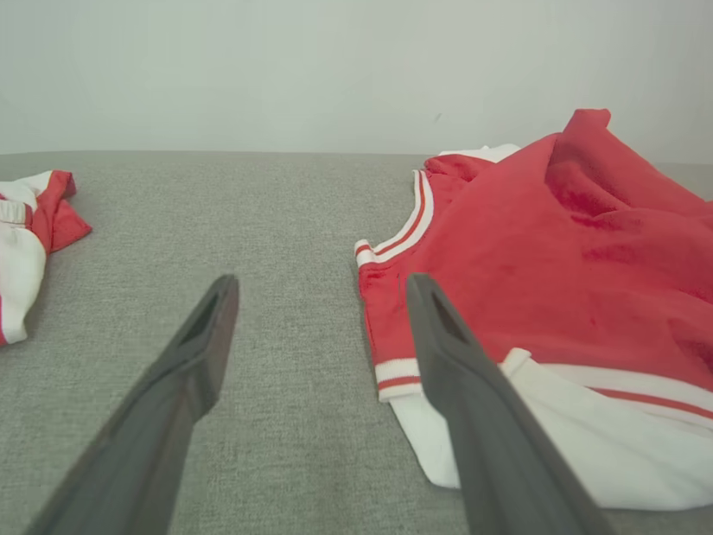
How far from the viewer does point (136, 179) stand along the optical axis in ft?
1.12

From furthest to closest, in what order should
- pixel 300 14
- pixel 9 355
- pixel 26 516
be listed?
pixel 300 14, pixel 9 355, pixel 26 516

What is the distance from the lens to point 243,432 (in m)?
0.17

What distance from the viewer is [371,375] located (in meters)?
0.20

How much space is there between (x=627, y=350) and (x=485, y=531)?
0.18m

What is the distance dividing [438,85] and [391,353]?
0.49 meters

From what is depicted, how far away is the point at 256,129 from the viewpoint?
56.5 cm

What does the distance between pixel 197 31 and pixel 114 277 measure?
0.39m

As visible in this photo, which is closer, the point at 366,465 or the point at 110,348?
the point at 366,465

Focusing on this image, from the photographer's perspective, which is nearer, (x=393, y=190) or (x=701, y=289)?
(x=701, y=289)

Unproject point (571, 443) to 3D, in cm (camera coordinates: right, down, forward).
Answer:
(8.9, 7.3, 17.9)

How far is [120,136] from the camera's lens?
20.91 inches

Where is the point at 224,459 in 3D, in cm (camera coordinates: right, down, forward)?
(-5.4, 7.8, 16.4)

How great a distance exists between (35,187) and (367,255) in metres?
0.24

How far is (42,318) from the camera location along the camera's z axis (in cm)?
20.4

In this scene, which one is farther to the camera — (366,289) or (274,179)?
(274,179)

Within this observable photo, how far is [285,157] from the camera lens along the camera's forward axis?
0.41 m

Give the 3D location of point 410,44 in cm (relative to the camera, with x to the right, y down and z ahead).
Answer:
(7.0, -28.9, 55.2)

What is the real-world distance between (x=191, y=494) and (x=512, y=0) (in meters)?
0.64

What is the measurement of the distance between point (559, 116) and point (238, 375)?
63.9 cm

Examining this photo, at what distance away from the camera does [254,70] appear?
20.73 inches

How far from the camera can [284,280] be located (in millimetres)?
245

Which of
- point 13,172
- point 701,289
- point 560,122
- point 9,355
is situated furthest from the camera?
point 560,122
